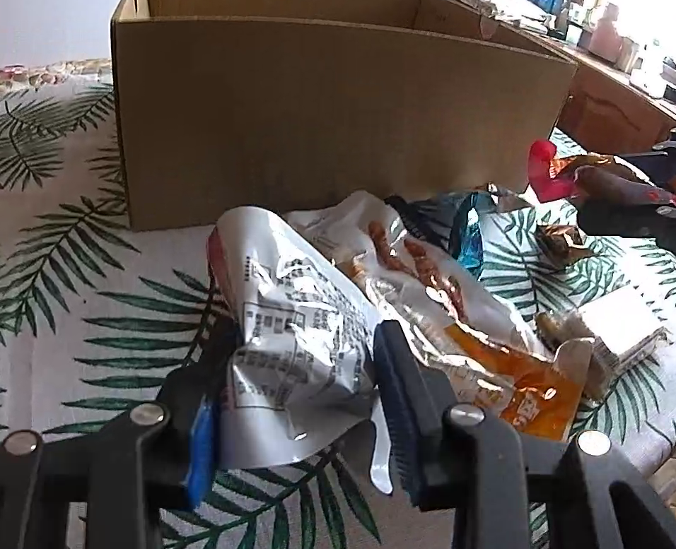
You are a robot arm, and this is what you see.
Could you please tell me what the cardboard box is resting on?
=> A table with a leaf-patterned cloth
Straight-line distance, the point near [293, 338] to the open cardboard box near [343, 104]?
=> The distance is about 15.3 cm.
Tell me how far into the scene the open cardboard box near [343, 104] sits, measured from the camera.
=> Estimated at 21.4 cm.
Camera distance of the point near [293, 338]?
=> It's roughly 10.2 cm from the lens.
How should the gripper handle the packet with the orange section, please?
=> Pinch it gently by an edge and lift slowly.
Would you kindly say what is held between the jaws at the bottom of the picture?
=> It is a crinkled, whitish plastic packet with dark printed text on it.
From the camera's point of view, how much farther is the point at [530, 323] than the point at [139, 282]?
=> 3.1 cm, approximately.
